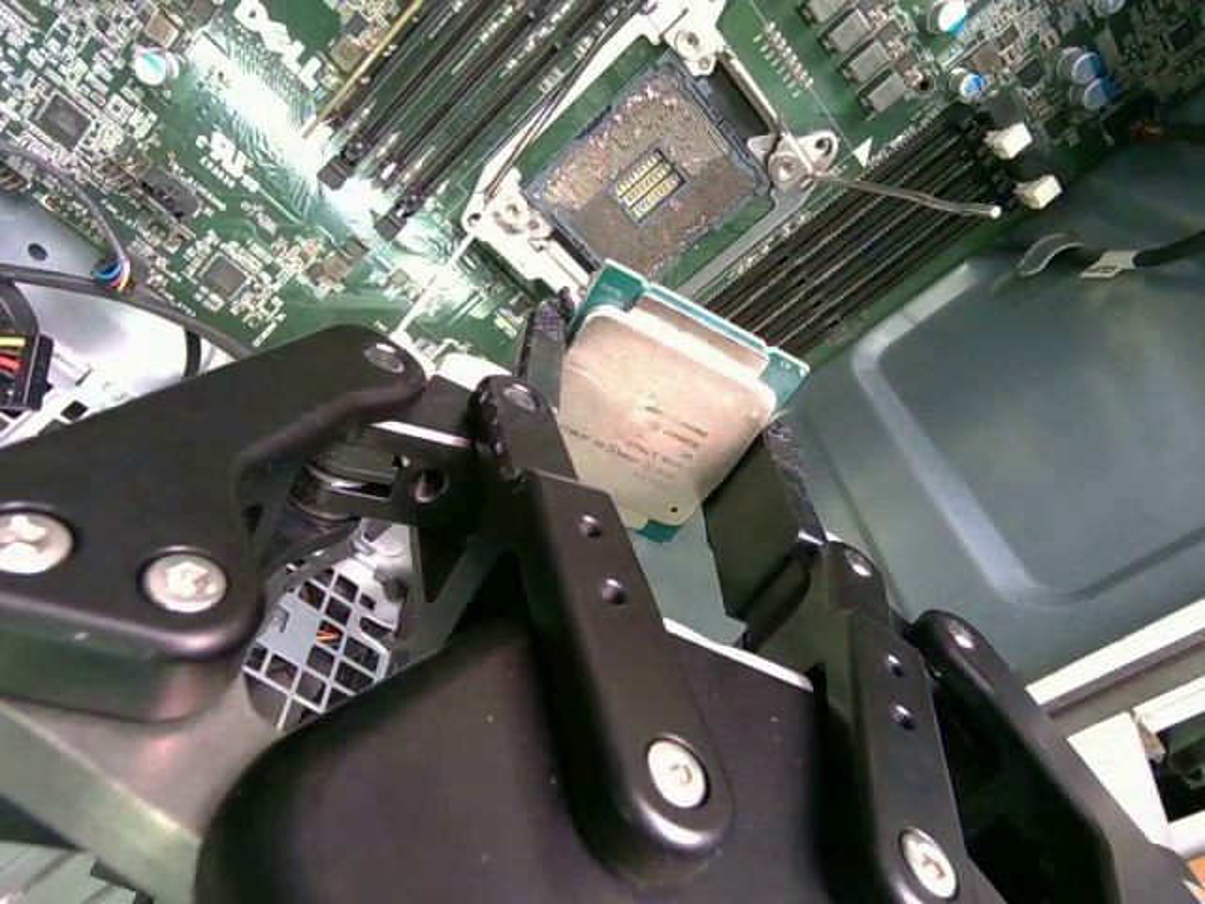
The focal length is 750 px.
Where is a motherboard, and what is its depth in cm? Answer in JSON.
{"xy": [403, 168], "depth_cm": 22.3}
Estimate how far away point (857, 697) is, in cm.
8.6
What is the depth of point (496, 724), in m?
0.067
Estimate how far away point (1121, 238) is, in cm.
21.0
